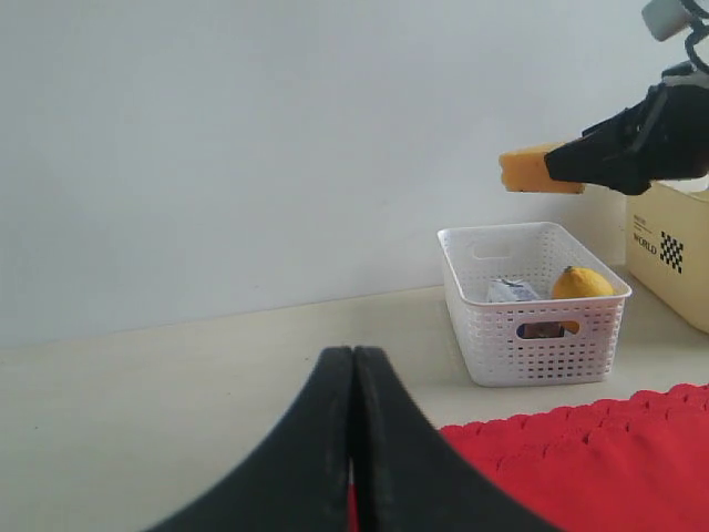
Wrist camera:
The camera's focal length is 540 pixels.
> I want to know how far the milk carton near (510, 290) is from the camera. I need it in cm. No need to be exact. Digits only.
51
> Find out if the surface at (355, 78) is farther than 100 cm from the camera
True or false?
False
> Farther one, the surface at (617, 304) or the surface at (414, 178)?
surface at (414, 178)
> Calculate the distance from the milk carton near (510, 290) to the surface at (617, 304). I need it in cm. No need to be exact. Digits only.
11
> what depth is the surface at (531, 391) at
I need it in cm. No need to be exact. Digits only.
44
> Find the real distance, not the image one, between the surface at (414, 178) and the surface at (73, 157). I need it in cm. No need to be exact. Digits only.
35
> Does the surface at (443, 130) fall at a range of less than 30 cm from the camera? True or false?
False
